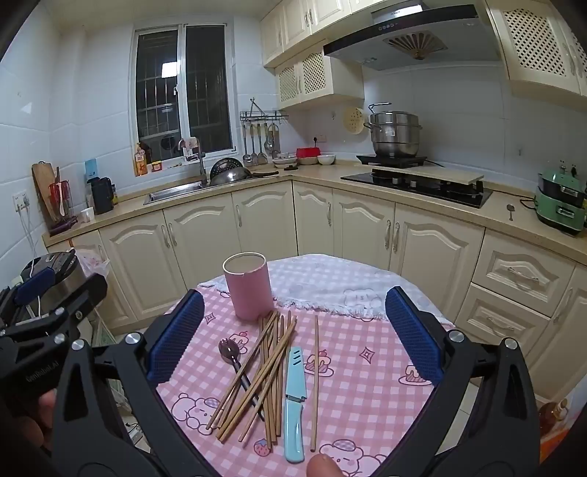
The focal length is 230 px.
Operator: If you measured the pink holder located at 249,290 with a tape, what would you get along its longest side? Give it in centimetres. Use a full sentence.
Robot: At full length, the pink holder located at 249,290 measures close to 13.4 centimetres.
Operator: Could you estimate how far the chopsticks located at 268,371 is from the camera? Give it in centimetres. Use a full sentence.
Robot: The chopsticks located at 268,371 lies at roughly 27.8 centimetres from the camera.
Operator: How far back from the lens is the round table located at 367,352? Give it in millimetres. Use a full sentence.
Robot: The round table located at 367,352 has a depth from the camera of 307 millimetres.
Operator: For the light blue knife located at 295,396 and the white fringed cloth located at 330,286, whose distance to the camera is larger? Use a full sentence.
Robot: Comparing the white fringed cloth located at 330,286 and the light blue knife located at 295,396, the more distant object is the white fringed cloth.
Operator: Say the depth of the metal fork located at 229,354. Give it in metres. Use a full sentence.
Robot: The metal fork located at 229,354 lies at roughly 0.311 metres from the camera.
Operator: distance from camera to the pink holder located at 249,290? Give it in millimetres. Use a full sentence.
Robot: Seen from the camera, the pink holder located at 249,290 lies at a depth of 376 millimetres.
